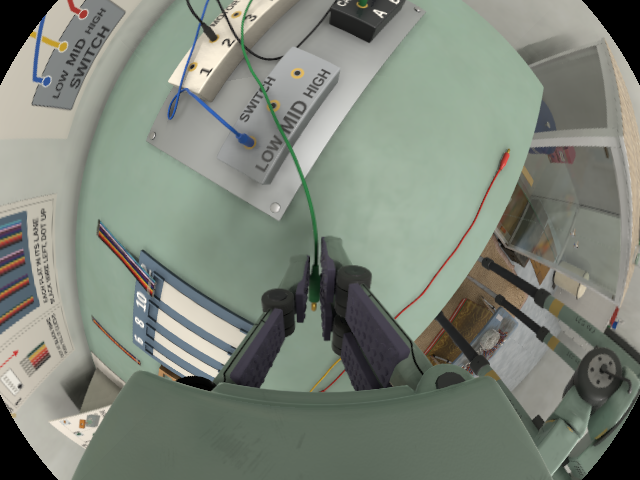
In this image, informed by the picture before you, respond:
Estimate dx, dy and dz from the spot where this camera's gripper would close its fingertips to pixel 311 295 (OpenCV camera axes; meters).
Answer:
(-0.003, 0.014, 0.015)

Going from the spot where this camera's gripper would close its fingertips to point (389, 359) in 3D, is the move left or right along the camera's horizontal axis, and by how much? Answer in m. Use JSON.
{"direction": "right", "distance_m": 0.022}

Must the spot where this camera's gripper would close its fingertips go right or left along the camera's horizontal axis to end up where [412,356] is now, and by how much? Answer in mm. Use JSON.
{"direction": "right", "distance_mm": 28}

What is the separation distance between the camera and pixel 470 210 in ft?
0.672

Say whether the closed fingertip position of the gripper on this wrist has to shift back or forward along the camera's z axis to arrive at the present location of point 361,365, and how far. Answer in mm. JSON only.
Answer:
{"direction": "back", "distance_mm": 58}

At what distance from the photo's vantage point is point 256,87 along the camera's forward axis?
0.545ft

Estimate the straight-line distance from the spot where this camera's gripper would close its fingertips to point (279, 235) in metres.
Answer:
0.093

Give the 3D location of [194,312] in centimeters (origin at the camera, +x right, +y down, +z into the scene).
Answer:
(-15.6, 9.0, 22.5)

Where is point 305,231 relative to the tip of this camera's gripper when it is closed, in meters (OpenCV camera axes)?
(-0.011, -0.032, 0.080)

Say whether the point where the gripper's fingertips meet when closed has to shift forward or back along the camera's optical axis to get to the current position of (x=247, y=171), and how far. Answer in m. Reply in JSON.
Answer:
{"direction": "forward", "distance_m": 0.032}

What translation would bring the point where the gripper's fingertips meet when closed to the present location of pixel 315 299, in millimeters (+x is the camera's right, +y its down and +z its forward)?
(0, 17, 15)

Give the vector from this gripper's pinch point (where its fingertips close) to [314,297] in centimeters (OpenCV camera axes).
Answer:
(-0.1, 1.6, 1.5)

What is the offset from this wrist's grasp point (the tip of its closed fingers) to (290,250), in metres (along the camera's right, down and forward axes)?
(-0.027, -0.013, 0.085)

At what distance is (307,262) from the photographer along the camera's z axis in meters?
0.129

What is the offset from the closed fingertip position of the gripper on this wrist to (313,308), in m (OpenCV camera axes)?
(-0.002, 0.025, 0.020)

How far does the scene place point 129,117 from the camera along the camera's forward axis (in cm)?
16.5

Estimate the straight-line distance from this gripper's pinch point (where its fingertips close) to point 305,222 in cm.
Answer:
8.9

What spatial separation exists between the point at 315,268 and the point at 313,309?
1.31 inches
